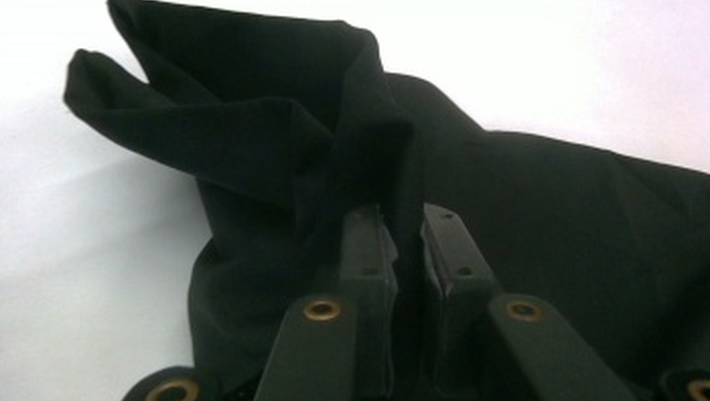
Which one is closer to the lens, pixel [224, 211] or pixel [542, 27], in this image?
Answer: Pixel [224, 211].
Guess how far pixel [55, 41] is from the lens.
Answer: 18.5 centimetres.
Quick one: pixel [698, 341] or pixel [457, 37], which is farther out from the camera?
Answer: Pixel [457, 37].
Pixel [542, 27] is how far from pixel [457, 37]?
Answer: 7.2 centimetres.
